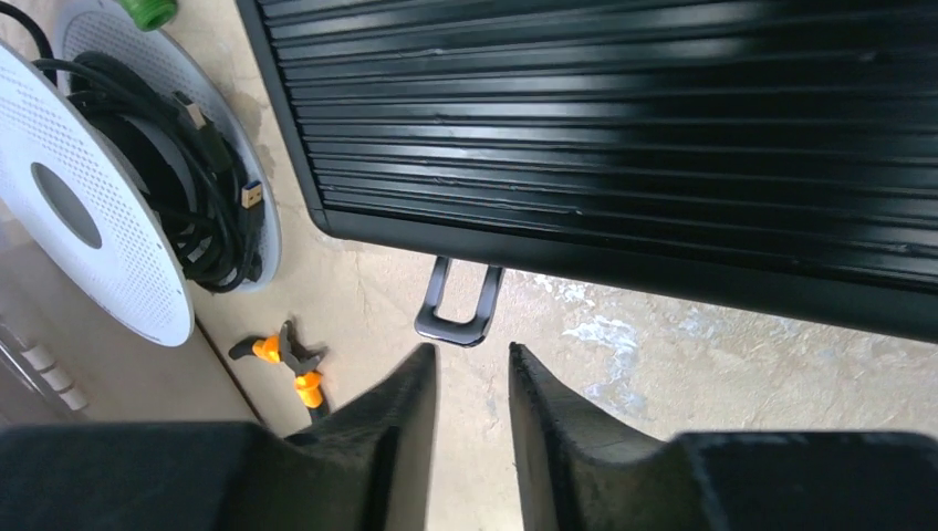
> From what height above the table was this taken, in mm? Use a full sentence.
The lens's height over the table is 156 millimeters.
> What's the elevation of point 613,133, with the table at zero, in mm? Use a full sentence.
Measured up from the table, point 613,133 is at 65 millimeters.
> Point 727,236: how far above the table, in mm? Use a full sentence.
Measured up from the table, point 727,236 is at 65 millimeters.
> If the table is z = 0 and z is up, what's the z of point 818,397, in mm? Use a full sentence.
Point 818,397 is 0 millimeters above the table.
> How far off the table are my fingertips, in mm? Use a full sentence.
The tool tip's height over the table is 68 millimeters.
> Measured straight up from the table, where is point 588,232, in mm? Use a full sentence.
Measured up from the table, point 588,232 is at 65 millimeters.
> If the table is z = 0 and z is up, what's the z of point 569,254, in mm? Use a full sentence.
Relative to the table, the height of point 569,254 is 65 millimeters.
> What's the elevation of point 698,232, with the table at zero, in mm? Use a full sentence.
Point 698,232 is 65 millimeters above the table.
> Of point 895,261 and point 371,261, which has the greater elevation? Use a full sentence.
Of point 895,261 and point 371,261, point 895,261 is higher.
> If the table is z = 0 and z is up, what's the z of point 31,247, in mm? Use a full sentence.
Relative to the table, the height of point 31,247 is 70 millimeters.
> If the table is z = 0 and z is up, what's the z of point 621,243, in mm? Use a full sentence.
Measured up from the table, point 621,243 is at 65 millimeters.
